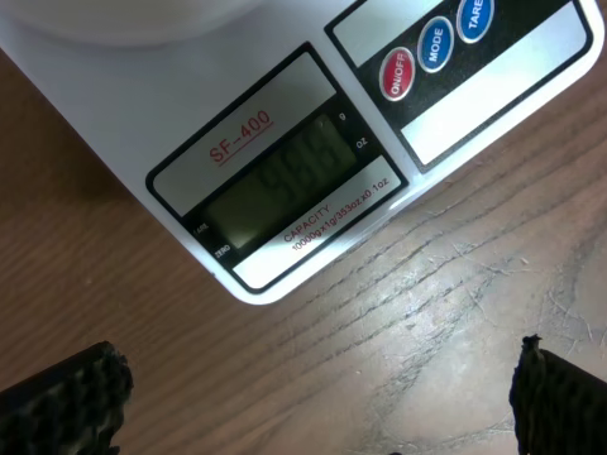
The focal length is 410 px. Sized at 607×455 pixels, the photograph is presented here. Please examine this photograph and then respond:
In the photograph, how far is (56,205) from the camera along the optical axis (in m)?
0.16

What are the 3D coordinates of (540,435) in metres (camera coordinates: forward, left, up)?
(0.087, -0.052, -0.046)

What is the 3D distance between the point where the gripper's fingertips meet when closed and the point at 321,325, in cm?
7.5

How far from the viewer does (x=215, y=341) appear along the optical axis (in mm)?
173

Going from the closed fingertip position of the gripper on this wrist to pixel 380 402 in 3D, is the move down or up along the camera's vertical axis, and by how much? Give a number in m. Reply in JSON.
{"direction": "down", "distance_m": 0.043}

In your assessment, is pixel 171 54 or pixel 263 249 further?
pixel 263 249

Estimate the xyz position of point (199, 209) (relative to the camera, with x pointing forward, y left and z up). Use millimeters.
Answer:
(138, 34, 6)

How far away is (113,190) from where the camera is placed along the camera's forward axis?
158 millimetres

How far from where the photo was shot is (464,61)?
0.413 ft

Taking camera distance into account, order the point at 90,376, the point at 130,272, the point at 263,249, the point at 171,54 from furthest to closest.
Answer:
1. the point at 130,272
2. the point at 263,249
3. the point at 171,54
4. the point at 90,376

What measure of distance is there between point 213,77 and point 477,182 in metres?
0.10

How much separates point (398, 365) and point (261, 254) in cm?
8.0

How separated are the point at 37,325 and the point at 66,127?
83mm

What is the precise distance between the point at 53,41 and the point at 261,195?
2.92 inches

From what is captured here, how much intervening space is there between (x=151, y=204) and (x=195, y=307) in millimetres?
52

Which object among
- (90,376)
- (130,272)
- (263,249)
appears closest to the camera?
(90,376)

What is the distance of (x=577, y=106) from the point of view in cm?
14.5

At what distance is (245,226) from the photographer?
0.14m

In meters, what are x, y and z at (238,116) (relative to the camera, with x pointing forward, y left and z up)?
(0.129, 0.020, 0.034)

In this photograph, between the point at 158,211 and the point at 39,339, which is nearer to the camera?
the point at 158,211

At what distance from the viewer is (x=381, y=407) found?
179mm

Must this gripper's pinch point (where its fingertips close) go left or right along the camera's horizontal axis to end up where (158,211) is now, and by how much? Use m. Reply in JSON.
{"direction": "left", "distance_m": 0.051}

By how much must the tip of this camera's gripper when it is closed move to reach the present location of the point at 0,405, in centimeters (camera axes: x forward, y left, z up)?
(-2.8, 5.2, 0.6)

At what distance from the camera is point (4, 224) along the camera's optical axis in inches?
6.40

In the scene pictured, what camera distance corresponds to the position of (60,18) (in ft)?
0.37

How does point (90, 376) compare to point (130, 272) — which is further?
point (130, 272)
